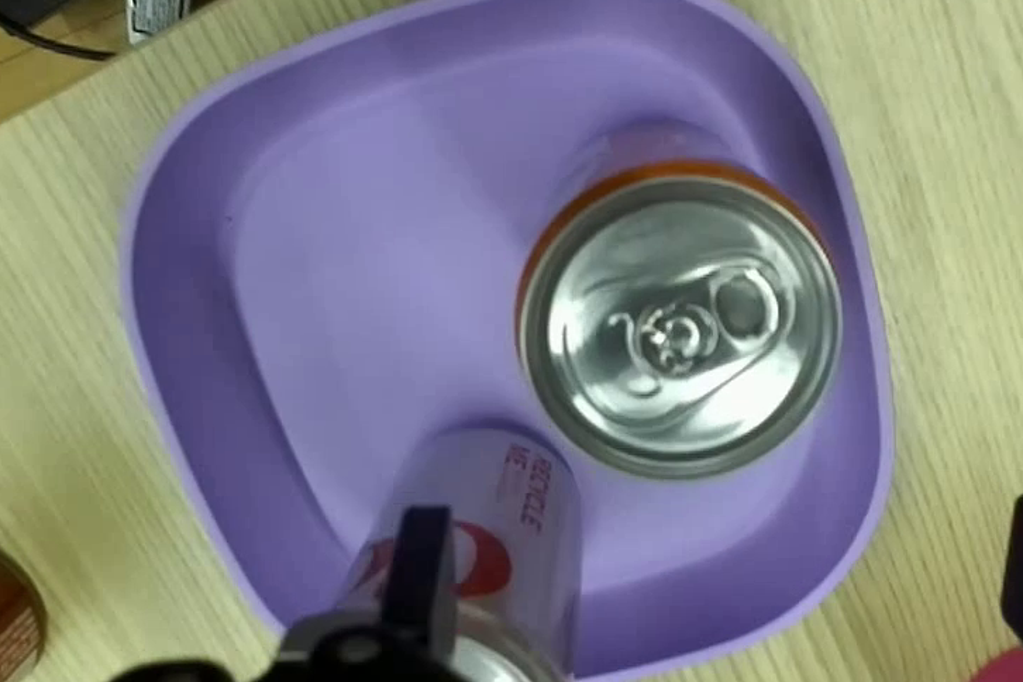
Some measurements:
Can I get the width of the lid at 681,300?

~5.3 cm

Give an estimate of the distance between the purple plate at 350,178 and the lid at 681,300.

~13.3 cm

How far away does the purple plate sit from the point where this was shot?

~27.3 cm

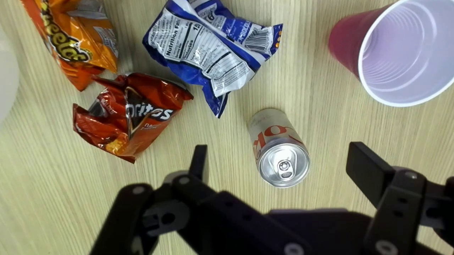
Can I get the width of the can?

~5.2 cm

Give an estimate of the distance between the red snack bag at 134,108 and the can at 282,161.

~16.8 cm

How far away does the red snack bag at 134,108 sit from the point where this was shot?

~28.1 cm

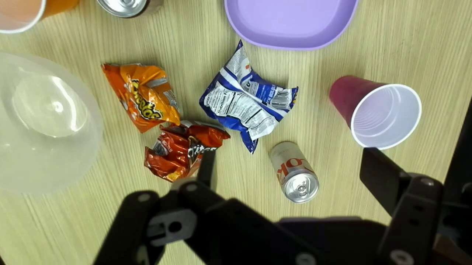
Give an estimate of the distance between the red snack bag at 172,159 and the magenta cup at 377,106.

~32.4 cm

How far away does the purple plate sit from the point where this was shot?

~40.1 cm

